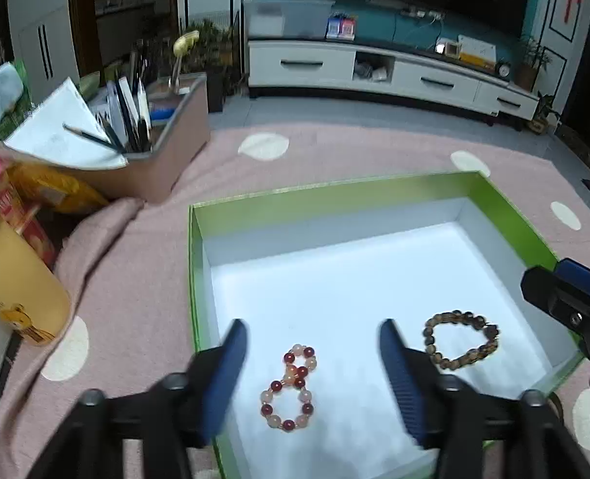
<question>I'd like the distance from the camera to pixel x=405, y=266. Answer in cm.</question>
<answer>26.2 cm.</answer>
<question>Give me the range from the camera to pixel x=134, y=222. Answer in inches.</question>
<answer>11.7 in.</answer>
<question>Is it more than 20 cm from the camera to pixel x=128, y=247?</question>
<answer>Yes.</answer>
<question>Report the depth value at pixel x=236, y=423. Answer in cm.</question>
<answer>16.5 cm.</answer>
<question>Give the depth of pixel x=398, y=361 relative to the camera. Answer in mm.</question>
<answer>89 mm.</answer>
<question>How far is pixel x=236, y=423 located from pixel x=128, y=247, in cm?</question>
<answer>20.3 cm.</answer>
